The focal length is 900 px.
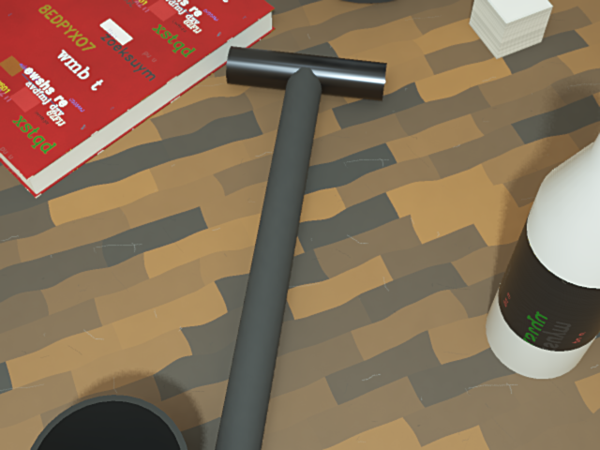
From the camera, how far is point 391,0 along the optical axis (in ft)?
2.23

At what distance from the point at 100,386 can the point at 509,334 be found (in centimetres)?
23.7

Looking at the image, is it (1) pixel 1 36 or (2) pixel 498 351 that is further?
(1) pixel 1 36

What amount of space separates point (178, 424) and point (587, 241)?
0.25 metres

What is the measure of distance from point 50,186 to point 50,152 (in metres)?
0.02

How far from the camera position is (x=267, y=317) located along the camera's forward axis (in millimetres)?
519

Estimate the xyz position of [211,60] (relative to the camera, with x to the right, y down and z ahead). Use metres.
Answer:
(-0.063, -0.117, 0.638)

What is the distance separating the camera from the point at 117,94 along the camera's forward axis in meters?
0.61

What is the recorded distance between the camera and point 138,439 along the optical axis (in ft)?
1.47

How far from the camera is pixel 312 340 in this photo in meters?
0.54

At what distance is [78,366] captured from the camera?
1.736 feet

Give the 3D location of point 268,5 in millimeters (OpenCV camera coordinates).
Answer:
(-23, -160, 653)

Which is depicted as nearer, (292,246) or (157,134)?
(292,246)

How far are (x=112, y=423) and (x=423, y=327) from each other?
7.87 inches

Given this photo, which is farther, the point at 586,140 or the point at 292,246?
the point at 586,140

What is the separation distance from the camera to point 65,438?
424 millimetres

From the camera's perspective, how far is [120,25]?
0.64m
